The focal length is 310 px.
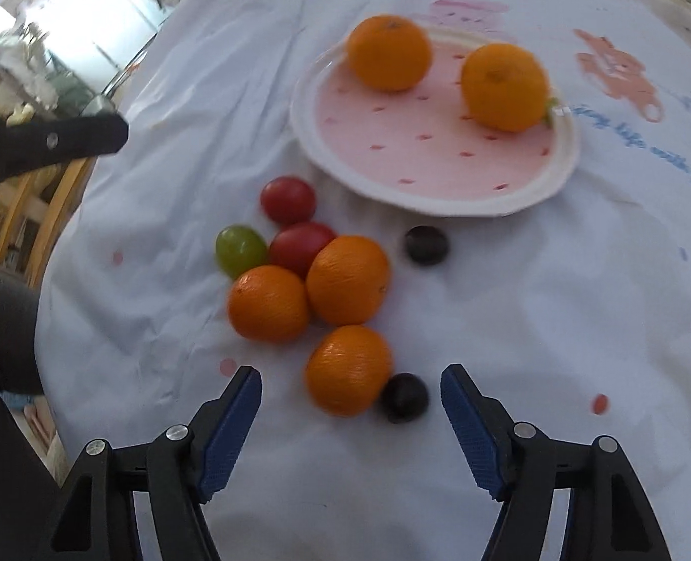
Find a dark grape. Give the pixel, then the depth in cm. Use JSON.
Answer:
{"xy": [405, 397], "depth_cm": 13.1}

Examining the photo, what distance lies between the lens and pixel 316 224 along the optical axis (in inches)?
6.47

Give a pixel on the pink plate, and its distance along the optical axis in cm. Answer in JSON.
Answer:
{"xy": [314, 142], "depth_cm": 17.4}

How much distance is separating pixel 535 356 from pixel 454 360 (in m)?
0.042

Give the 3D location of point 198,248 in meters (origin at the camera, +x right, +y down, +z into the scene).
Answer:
(-0.095, -0.022, 0.185)

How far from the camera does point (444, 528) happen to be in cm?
10.7

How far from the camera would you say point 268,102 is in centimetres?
20.9

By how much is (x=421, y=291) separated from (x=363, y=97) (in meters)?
0.154

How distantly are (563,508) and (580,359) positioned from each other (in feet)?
0.264

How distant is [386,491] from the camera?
0.121 m

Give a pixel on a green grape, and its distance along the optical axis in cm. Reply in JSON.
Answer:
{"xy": [240, 250], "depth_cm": 16.1}

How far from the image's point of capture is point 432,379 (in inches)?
5.55

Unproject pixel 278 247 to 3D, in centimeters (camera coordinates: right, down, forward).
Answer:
(-3.5, -1.8, 16.2)

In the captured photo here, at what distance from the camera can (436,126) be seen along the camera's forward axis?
191 millimetres

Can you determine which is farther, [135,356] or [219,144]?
[219,144]

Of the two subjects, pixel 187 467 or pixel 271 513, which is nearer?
pixel 187 467

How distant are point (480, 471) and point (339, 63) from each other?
0.262m

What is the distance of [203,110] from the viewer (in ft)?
0.694

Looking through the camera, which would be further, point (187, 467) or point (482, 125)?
point (482, 125)

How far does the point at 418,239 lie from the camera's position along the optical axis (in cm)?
15.7
